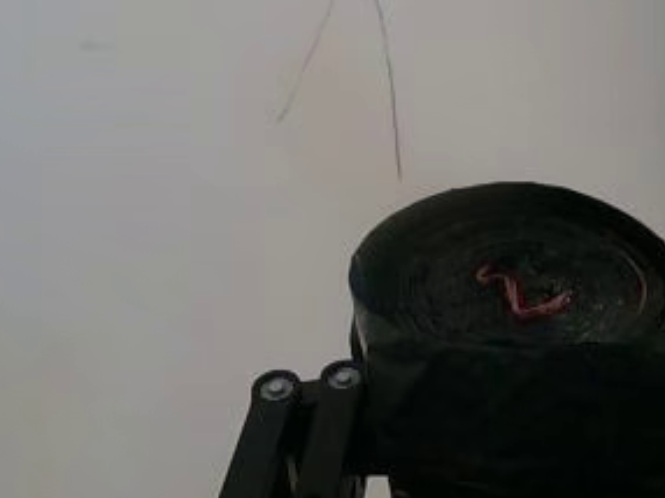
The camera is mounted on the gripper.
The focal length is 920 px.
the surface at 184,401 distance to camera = 13.0 inches
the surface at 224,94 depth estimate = 12.9 inches
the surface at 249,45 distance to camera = 13.2 inches
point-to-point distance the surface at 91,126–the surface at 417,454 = 7.3 inches
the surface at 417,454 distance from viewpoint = 5.4 inches
